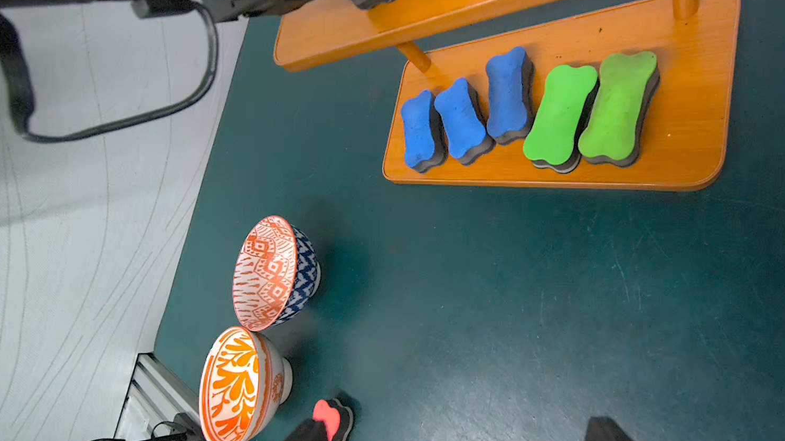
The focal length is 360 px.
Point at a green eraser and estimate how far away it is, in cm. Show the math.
Location: (610, 138)
Opposite edges: (595, 100), (645, 114)
Size in pixels = √((645 - 595)² + (114 - 100)²) = 52 px
Real size ≈ 3.4 cm
Distance from the camera = focal length · real size / size in pixels = 360 · 3.4 / 52 = 23.5 cm
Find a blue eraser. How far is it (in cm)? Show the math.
Location: (469, 142)
Opposite edges: (450, 87), (476, 159)
Size in pixels = √((476 - 450)² + (159 - 87)²) = 77 px
Real size ≈ 7.0 cm
Distance from the camera = focal length · real size / size in pixels = 360 · 7.0 / 77 = 32.7 cm
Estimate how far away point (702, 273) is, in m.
0.223
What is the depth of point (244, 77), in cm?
64.9
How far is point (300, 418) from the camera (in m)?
0.386
